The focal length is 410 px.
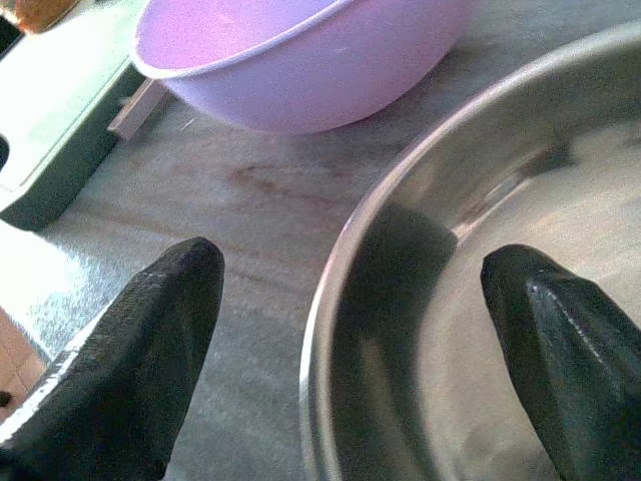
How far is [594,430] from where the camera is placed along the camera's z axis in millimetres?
62

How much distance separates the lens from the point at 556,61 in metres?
0.101

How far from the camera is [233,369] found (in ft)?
0.429

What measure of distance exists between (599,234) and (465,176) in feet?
0.118

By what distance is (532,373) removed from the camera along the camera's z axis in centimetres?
7.7

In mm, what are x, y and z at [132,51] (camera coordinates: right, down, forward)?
(-73, -71, 158)

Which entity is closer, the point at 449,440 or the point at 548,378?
the point at 548,378

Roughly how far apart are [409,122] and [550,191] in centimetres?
5.7

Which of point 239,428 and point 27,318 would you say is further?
point 27,318

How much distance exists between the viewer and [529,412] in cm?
7.9

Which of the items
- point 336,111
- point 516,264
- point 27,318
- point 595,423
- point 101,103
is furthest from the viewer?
point 101,103

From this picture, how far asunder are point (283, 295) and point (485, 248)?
0.214 feet

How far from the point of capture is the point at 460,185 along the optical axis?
4.49 inches

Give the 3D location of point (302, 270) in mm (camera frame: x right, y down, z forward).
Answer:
(-6, 12, 139)

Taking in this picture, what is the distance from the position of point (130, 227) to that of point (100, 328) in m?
0.157

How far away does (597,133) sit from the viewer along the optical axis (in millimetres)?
103

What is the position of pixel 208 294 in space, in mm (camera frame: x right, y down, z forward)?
(-24, 13, 87)

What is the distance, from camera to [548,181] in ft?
0.366

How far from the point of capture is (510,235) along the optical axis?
11.3 cm

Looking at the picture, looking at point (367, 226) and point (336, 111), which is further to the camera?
point (336, 111)

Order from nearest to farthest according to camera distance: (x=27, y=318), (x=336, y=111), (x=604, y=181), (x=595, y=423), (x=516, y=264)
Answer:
(x=595, y=423) < (x=516, y=264) < (x=604, y=181) < (x=336, y=111) < (x=27, y=318)

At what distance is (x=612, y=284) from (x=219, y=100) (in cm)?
12.1

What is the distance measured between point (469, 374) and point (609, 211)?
5.5cm
